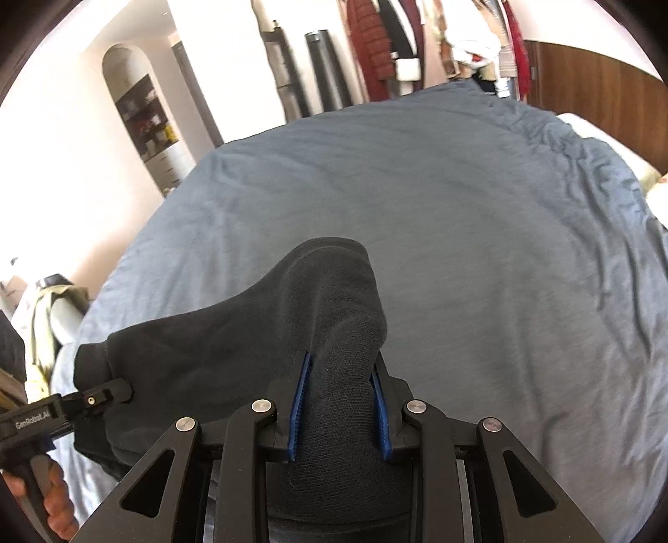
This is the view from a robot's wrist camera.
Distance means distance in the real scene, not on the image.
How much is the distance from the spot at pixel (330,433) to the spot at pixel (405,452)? around 2.6 centimeters
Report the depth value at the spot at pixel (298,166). around 63.0 centimeters
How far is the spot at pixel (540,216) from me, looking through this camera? around 31.9 centimeters
